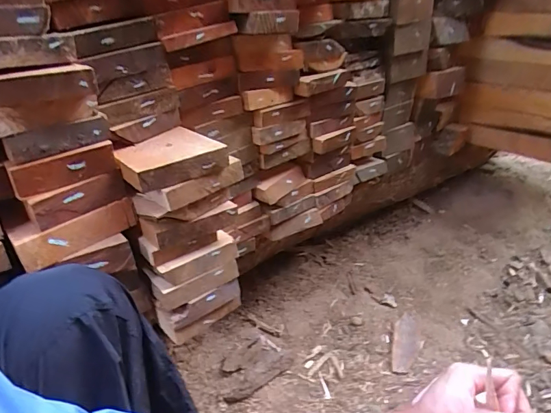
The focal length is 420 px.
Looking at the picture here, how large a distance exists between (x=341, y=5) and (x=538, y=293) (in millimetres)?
873

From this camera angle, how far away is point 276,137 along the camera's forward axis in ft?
2.502

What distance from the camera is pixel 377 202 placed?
1209 mm

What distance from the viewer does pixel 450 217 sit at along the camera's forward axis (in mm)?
1306

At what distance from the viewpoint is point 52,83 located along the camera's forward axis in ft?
1.505

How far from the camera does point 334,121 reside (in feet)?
2.820

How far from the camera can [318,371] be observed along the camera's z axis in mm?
833

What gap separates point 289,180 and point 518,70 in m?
0.720

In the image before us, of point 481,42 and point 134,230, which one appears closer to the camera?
point 134,230

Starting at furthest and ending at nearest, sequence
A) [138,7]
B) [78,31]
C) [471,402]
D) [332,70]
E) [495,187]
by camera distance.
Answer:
[495,187] > [332,70] > [138,7] > [78,31] > [471,402]

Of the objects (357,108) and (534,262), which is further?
(534,262)

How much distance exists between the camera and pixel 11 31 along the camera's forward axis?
453mm

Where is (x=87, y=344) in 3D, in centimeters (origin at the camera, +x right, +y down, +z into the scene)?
(-14.6, 10.7, 32.4)

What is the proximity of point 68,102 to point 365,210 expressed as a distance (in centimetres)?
86.7

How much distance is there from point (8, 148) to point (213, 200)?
0.251 metres

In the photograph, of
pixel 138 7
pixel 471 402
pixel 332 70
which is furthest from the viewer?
pixel 332 70

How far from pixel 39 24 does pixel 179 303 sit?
38.8 centimetres

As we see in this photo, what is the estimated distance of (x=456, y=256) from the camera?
1194 millimetres

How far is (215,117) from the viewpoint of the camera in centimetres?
69.8

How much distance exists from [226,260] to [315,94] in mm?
365

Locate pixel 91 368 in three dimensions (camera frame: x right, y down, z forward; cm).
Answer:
(-14.3, 12.6, 32.4)

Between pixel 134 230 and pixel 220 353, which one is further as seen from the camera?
pixel 220 353

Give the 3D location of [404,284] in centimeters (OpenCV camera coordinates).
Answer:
(32.5, 19.8, 107.0)
